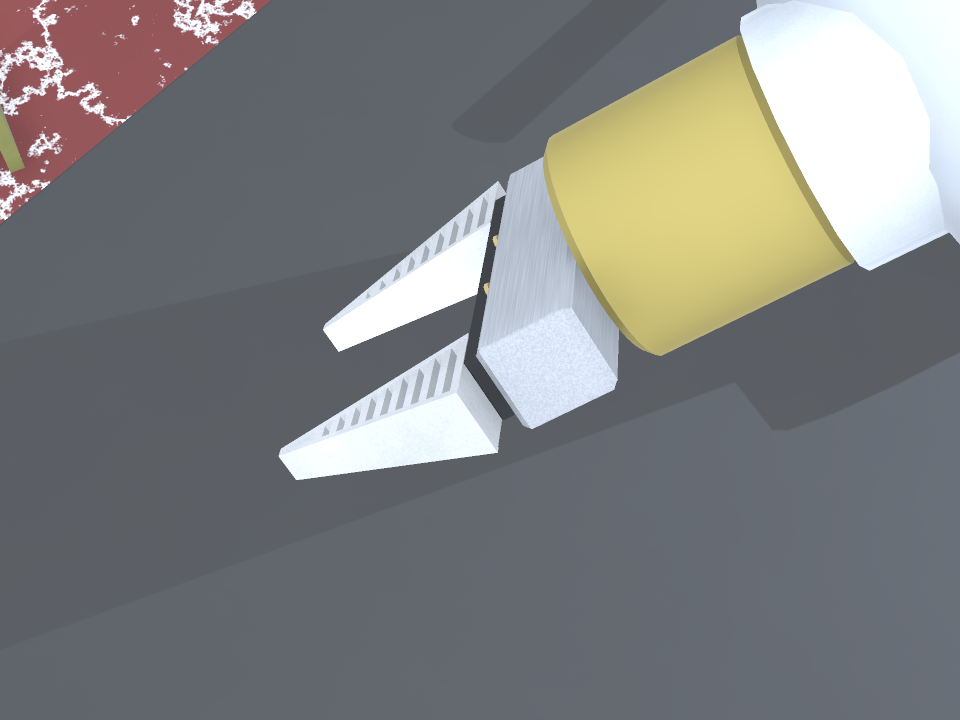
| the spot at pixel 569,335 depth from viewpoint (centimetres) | 48.1 |
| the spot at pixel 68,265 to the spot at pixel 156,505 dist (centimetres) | 14.6 |
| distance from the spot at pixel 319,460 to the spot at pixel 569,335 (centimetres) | 9.1 |
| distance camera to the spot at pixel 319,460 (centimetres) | 52.4 |
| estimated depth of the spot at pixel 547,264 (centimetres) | 50.9 |
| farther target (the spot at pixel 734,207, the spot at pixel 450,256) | spot at pixel 450,256 |
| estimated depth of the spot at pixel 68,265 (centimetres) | 93.9 |
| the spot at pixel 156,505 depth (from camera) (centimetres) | 88.3 |
